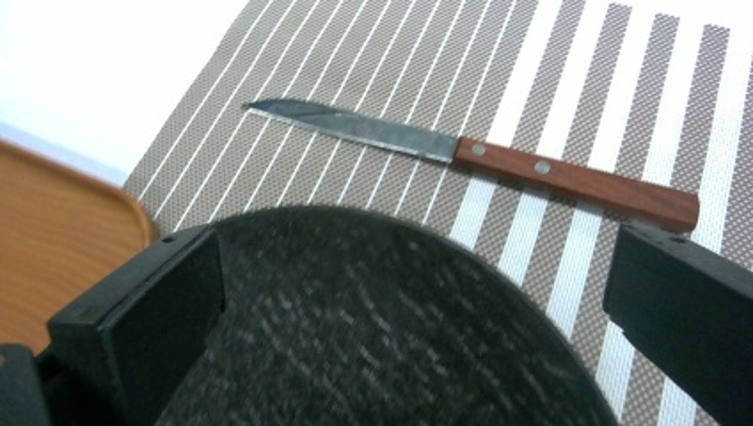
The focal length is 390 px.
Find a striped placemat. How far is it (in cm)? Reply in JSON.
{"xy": [604, 84], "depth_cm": 18.2}
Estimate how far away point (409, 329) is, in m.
0.132
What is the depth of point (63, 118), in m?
0.199
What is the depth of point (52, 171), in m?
0.180
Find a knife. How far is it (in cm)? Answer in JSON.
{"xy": [642, 199], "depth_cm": 15.2}
